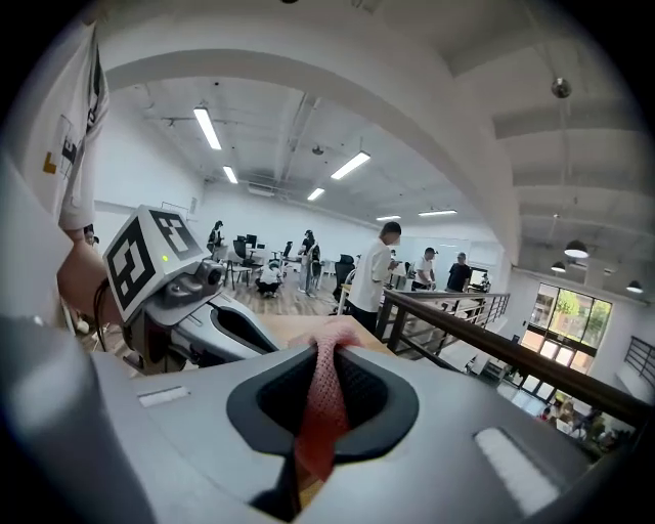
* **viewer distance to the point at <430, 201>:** 450 cm
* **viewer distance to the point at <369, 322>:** 145 cm
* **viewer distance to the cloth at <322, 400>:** 7 cm
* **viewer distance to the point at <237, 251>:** 458 cm
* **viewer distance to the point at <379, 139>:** 266 cm
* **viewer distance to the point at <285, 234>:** 580 cm
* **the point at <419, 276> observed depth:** 323 cm
